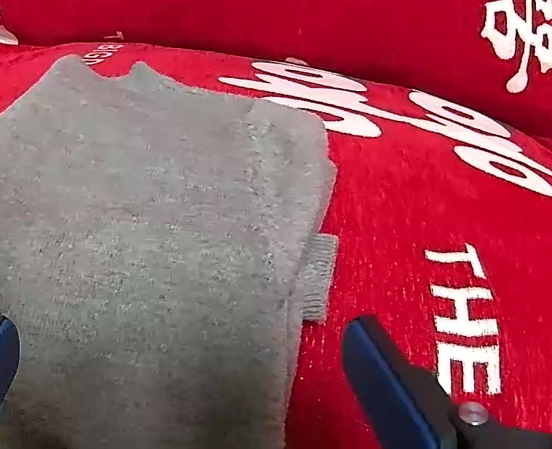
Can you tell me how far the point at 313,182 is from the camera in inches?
9.01

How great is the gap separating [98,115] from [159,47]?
0.36 metres

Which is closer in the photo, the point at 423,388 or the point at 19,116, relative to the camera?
the point at 423,388

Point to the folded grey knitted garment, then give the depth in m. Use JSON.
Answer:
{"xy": [138, 271], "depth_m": 0.171}

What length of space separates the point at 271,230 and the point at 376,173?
17.6 cm

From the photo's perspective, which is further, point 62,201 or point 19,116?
point 19,116

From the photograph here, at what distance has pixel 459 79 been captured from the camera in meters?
0.52

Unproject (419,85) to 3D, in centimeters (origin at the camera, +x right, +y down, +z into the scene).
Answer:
(19.3, -17.4, 54.5)

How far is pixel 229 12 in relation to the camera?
0.51m

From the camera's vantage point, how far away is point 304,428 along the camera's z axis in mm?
184

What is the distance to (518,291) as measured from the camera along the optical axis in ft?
0.86

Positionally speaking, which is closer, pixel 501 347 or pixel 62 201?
pixel 62 201

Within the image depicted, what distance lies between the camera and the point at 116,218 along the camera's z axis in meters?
0.19

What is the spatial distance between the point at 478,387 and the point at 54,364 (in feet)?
0.67

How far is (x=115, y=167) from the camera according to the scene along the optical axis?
21.1 centimetres

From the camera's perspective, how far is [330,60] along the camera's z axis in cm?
53.8

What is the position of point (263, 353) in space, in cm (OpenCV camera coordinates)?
(-0.3, 4.6, 15.5)

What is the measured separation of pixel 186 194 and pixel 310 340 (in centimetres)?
9.3
